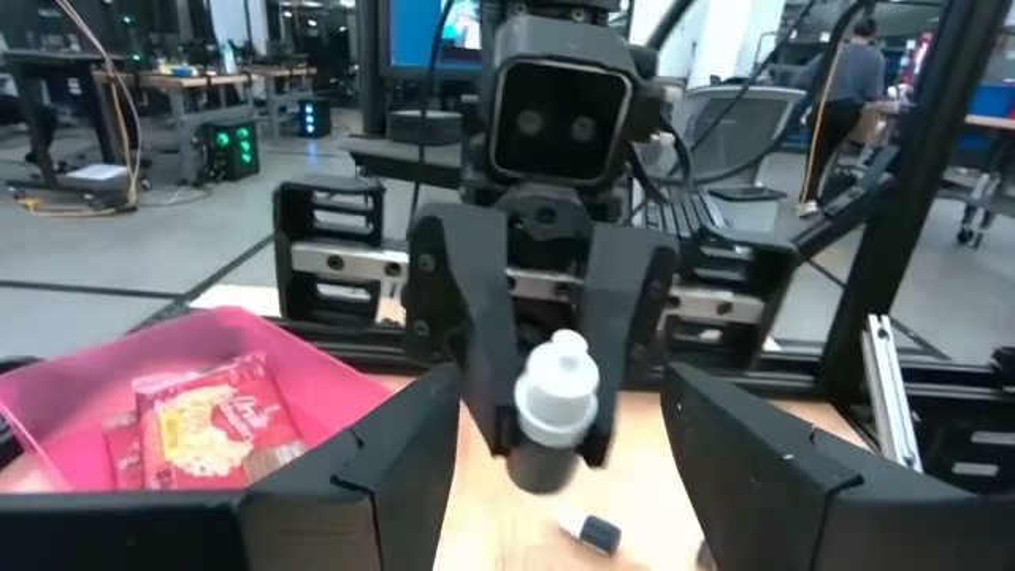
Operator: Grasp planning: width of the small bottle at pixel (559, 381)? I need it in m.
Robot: 0.017 m
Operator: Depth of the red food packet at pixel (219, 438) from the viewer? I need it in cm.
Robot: 37.8 cm
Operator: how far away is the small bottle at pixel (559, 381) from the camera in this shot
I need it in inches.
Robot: 4.2 in
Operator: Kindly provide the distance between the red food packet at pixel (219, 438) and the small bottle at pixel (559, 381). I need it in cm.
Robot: 36.5 cm
